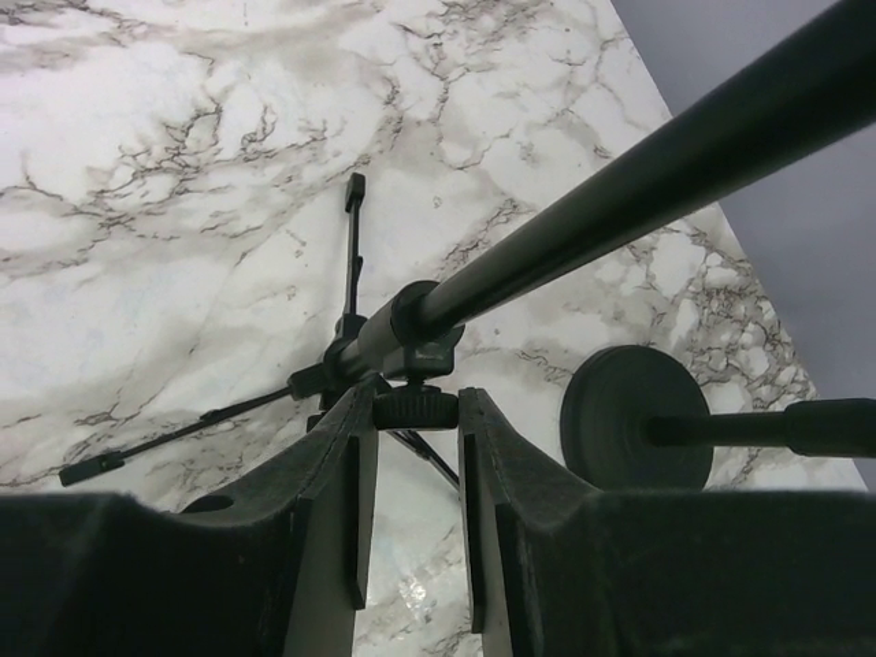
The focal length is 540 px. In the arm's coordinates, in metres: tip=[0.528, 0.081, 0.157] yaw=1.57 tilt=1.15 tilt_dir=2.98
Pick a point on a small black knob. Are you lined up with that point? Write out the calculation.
Small black knob: pixel (418, 405)
Where the gripper would land, going straight down: (419, 402)
Error right in the image ≈ -0.003 m
Error up in the image ≈ -0.003 m
Image right, in the arm's axes = (cos(yaw), sin(yaw)) = (cos(1.57), sin(1.57)) = (0.001, 1.000)
Image up, in the arm's axes = (-sin(yaw), cos(yaw)) = (-1.000, 0.001)
Move = error right × image right + error up × image up = -0.003 × (0.001, 1.000) + (-0.003) × (-1.000, 0.001) = (0.003, -0.003) m
New position = tip + move = (0.528, 0.081) + (0.003, -0.003) = (0.531, 0.078) m
Length of the move = √(0.003² + (-0.003)²) = 0.004 m
Lined up (within 0.02 m)? 0.004 < 0.02, so yes
